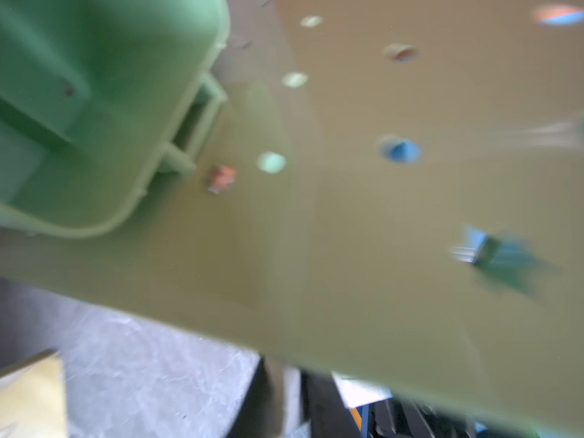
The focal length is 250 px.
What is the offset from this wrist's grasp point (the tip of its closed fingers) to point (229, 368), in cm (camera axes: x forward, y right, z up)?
(15.7, -6.5, -9.4)

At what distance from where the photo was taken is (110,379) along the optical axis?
0.509 ft

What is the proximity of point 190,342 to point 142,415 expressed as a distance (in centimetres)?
5.1

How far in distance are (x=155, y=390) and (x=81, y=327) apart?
0.246ft

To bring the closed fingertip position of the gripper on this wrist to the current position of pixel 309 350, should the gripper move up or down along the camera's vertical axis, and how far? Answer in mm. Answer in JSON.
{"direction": "up", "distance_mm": 25}

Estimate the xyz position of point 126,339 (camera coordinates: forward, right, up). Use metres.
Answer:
(0.163, -0.109, -0.075)

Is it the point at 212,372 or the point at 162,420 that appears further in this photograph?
the point at 212,372

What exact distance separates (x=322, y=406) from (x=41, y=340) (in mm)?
149

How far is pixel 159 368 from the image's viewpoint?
7.25 inches

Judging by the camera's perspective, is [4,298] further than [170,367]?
No

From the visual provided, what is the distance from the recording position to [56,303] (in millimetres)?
131

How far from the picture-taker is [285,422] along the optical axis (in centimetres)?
6.1

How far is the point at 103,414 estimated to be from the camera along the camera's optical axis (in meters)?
0.151

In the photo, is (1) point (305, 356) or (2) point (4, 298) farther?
(2) point (4, 298)

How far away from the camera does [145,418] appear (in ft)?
0.575

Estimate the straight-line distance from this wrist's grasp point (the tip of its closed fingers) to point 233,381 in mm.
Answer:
206

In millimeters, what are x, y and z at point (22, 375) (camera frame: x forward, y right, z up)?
(95, -104, -56)

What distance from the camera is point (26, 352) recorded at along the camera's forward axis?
12.1 centimetres

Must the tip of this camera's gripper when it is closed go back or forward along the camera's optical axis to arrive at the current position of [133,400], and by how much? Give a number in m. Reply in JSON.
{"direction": "forward", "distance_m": 0.072}

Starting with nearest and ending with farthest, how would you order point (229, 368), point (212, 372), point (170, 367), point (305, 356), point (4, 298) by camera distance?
point (305, 356) → point (4, 298) → point (170, 367) → point (212, 372) → point (229, 368)

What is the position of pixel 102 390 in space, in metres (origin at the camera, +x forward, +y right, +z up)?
(0.151, -0.115, -0.097)

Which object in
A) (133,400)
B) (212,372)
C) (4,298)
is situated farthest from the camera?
(212,372)

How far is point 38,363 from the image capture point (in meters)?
0.100

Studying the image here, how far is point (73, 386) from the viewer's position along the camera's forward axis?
13.8cm

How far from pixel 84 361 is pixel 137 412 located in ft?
0.184

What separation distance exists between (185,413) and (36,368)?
0.143 metres

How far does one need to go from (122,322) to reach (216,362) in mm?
108
